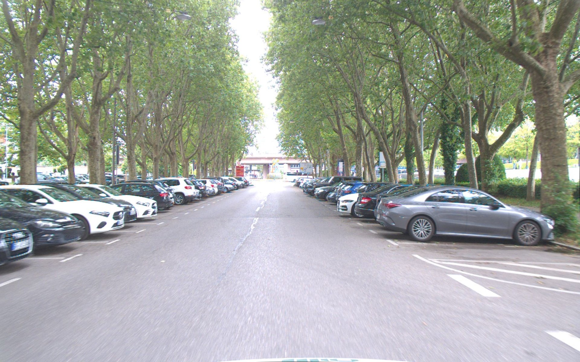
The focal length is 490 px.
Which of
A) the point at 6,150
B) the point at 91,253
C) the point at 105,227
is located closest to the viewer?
the point at 91,253

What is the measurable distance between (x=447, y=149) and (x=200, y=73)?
2211 cm

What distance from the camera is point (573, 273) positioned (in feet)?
28.3

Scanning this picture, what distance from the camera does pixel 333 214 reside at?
21.2 metres

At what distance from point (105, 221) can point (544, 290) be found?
33.9 feet

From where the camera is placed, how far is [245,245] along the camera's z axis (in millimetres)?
11161

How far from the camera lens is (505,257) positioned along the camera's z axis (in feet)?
33.1

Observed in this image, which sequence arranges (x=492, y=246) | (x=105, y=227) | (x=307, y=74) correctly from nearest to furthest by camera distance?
(x=492, y=246), (x=105, y=227), (x=307, y=74)

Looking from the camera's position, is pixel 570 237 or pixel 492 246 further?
pixel 570 237

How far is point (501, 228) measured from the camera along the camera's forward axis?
12600mm

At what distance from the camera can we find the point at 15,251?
8.27 metres

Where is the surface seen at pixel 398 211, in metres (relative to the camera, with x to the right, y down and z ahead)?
(2.72, 0.85, 12.73)

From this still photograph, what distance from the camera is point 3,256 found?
7929mm

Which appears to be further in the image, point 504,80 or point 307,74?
point 307,74

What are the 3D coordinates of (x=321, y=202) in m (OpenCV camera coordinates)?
(1.77, 1.55, 31.80)

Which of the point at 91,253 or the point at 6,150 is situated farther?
the point at 6,150

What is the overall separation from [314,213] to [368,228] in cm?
671

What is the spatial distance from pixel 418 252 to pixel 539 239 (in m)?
4.21

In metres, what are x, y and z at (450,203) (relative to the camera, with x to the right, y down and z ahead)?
(4.06, 0.64, 12.68)

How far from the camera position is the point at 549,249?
39.5ft

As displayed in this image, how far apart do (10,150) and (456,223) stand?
77.1 m

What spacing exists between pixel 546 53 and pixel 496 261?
7.55 metres

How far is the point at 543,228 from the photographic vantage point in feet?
41.7
